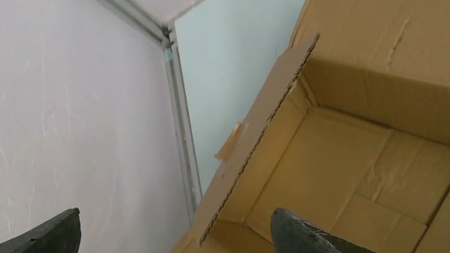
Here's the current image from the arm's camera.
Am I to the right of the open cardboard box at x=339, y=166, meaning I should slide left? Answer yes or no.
no
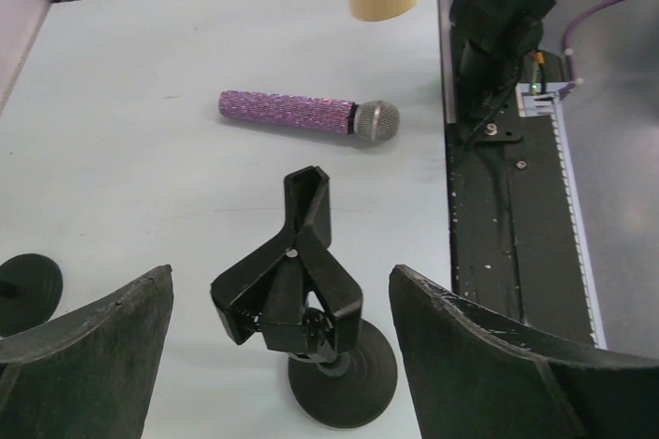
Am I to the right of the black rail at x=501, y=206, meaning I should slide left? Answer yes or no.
no
